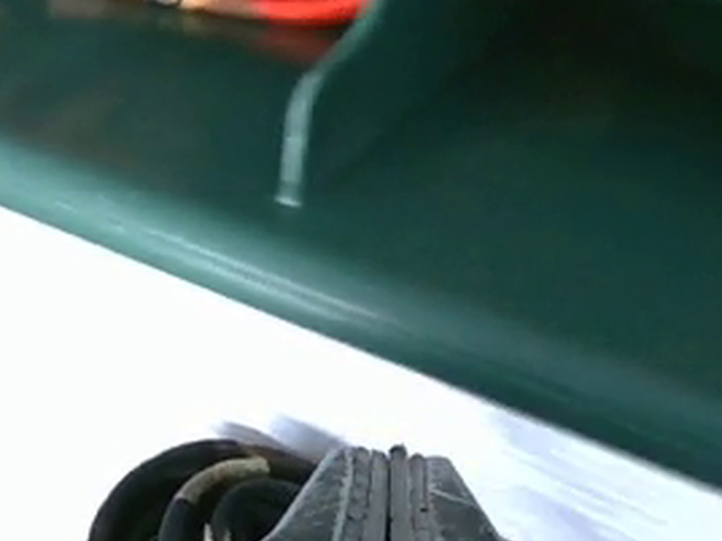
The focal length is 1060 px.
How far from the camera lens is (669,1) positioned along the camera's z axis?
127 mm

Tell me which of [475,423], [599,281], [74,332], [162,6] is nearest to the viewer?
[599,281]

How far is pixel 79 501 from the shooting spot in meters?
0.237

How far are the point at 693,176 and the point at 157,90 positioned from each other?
45 mm

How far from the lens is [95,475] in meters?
0.230

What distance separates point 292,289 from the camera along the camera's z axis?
72 mm

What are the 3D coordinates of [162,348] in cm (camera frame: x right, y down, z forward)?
(-3.7, 1.5, 20.3)

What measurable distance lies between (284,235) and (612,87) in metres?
0.041

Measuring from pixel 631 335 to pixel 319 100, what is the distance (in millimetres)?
27

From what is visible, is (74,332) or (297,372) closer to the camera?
(297,372)

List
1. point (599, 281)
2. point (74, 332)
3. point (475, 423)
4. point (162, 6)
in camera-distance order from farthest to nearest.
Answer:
point (74, 332), point (475, 423), point (162, 6), point (599, 281)

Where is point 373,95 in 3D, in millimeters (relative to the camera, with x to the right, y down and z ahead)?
(1, -14, 82)

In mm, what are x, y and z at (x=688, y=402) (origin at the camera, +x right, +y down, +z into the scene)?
(20, 8, 65)

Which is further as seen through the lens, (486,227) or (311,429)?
(311,429)

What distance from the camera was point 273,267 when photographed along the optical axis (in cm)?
7.3

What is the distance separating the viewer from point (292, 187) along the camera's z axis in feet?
0.249

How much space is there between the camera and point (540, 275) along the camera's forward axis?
0.239 feet

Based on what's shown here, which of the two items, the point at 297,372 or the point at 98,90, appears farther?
the point at 297,372

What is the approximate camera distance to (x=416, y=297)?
0.070 meters

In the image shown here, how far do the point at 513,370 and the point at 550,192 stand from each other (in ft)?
0.064

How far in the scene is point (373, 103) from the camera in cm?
8.3

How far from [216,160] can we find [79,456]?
164mm
